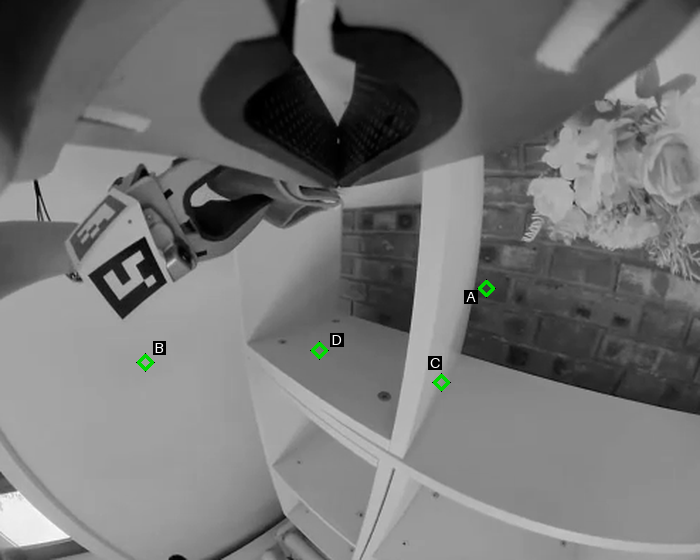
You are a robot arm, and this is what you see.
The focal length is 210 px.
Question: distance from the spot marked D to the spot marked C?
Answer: 0.176 meters.

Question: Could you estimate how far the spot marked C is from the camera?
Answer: 0.209 meters.

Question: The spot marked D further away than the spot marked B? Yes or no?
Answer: No.

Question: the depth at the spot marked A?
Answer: 0.365 meters.

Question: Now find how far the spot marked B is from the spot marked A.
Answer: 0.905 meters.

